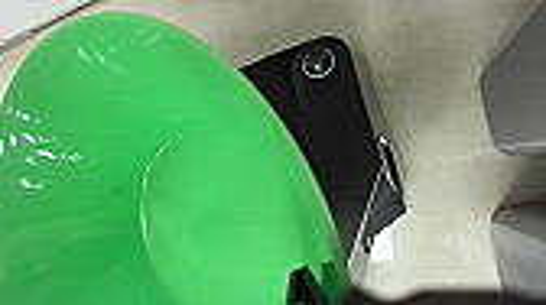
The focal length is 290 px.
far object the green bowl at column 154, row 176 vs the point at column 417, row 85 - The point at column 417, row 85.
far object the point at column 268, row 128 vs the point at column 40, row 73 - The point at column 40, row 73.
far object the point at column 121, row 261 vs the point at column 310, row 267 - The point at column 121, row 261.
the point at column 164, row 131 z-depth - 0.18 metres.
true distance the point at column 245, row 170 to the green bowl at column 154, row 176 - 0.06 metres.
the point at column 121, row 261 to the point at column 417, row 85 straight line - 0.72 metres.
